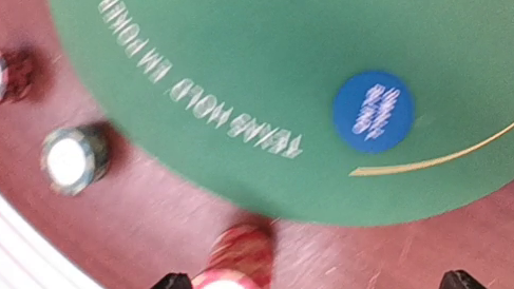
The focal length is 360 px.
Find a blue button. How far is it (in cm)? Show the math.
Location: (374, 107)
Edges: (334, 112), (414, 112)
Span in the image = 414 - 334 = 80 px
Physical span ≈ 5.0 cm
Distance from the camera = focal length × physical span / span in the image = 360 × 5.0 / 80 = 22.5 cm
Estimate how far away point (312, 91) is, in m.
0.215
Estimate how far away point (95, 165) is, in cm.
19.0
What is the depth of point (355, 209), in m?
0.218
